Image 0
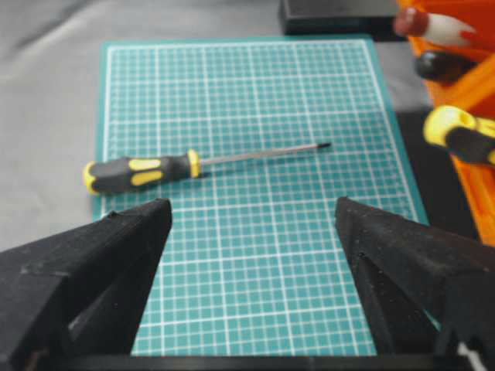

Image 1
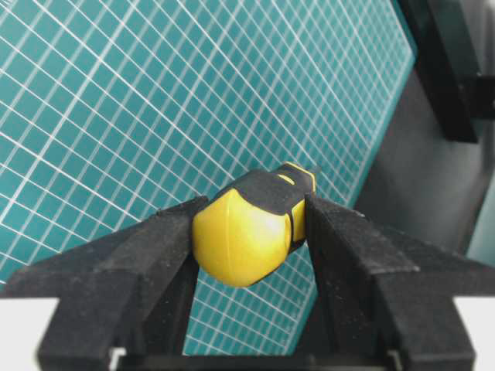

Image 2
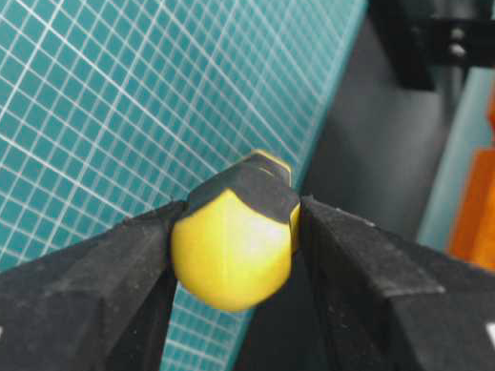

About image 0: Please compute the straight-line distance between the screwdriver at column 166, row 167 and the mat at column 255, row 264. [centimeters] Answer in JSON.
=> {"value_cm": 10.9}
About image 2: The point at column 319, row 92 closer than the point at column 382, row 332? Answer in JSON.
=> {"value": false}
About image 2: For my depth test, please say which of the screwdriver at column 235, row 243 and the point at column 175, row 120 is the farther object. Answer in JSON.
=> {"value": "point at column 175, row 120"}
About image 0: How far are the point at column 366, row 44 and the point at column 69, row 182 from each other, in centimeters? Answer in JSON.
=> {"value_cm": 33.4}
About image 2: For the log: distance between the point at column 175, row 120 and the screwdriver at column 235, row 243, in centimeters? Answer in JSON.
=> {"value_cm": 18.9}
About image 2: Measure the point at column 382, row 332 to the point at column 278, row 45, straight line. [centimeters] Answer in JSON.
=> {"value_cm": 30.8}
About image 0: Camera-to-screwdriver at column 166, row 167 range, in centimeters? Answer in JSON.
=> {"value_cm": 41.8}
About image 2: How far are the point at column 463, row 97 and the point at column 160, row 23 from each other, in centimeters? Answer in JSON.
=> {"value_cm": 50.6}
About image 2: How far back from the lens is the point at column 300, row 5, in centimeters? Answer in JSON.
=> {"value_cm": 39.3}
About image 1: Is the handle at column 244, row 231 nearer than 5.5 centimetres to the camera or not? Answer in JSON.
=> {"value": false}
